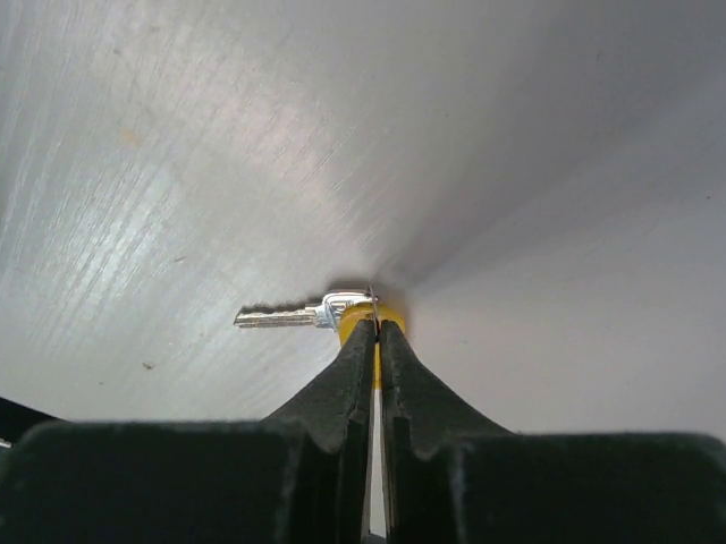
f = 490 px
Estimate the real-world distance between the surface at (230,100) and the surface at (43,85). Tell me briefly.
Roughly 4.5 centimetres.
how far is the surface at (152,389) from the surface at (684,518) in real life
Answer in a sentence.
The distance is about 21.0 centimetres.
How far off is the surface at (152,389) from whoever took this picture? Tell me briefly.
Roughly 20.6 centimetres.
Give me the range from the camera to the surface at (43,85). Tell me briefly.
Depth: 11.8 centimetres.
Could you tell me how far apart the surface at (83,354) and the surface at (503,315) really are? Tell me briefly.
Straight line: 15.9 centimetres.
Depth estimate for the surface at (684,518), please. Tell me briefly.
2.9 centimetres from the camera.
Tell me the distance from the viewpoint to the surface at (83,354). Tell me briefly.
About 19.3 centimetres.
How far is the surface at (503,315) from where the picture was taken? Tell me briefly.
Looks like 15.9 centimetres.
